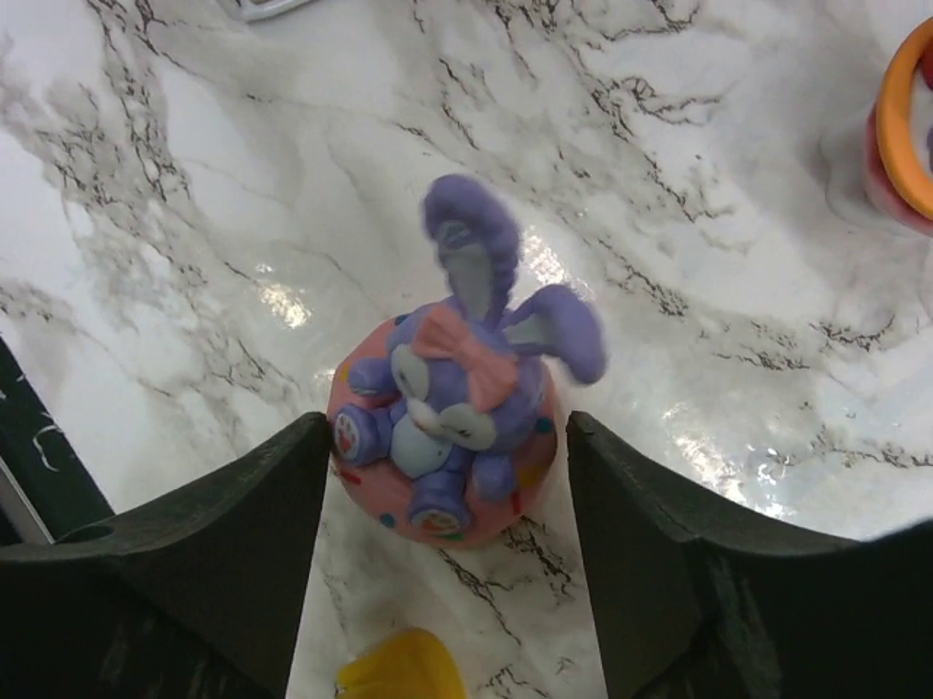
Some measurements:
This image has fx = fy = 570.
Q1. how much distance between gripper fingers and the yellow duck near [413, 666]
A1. 0.064 meters

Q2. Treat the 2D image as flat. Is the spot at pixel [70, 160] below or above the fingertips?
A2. above

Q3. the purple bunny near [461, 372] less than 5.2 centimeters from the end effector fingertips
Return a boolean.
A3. true

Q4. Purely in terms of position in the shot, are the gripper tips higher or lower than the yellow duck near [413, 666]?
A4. higher

